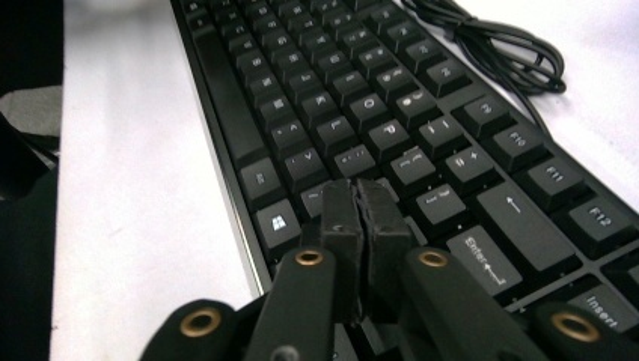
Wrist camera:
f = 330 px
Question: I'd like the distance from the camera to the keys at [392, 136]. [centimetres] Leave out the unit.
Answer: 14.0

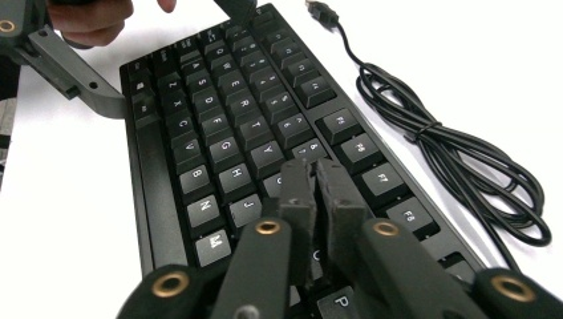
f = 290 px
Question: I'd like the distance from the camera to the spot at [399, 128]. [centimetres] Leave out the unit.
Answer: 16.6

